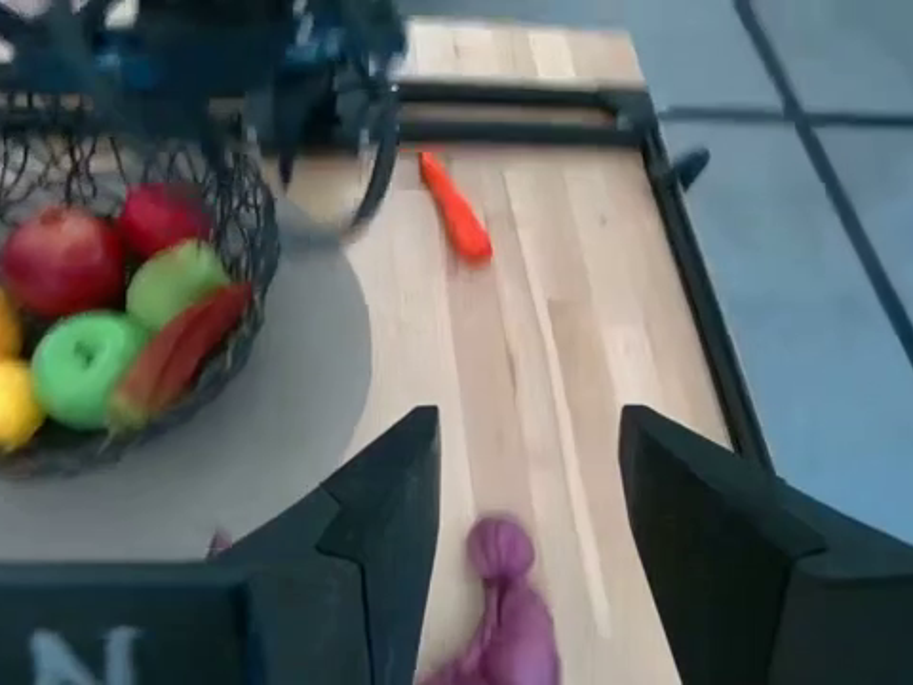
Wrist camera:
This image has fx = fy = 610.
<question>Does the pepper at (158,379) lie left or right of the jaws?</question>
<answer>Left.</answer>
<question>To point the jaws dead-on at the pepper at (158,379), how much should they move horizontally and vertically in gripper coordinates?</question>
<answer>209 millimetres left / 106 millimetres down.</answer>
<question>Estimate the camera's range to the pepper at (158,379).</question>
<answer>About 395 millimetres.</answer>
